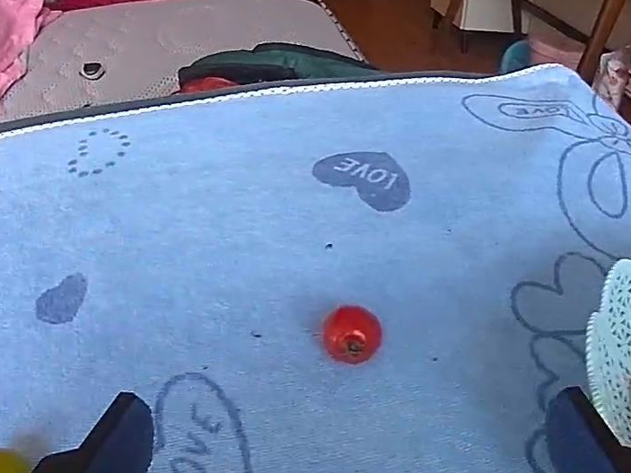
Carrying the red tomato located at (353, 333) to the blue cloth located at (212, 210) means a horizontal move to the left in the frame.
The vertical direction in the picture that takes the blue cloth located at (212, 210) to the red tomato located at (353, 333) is down.
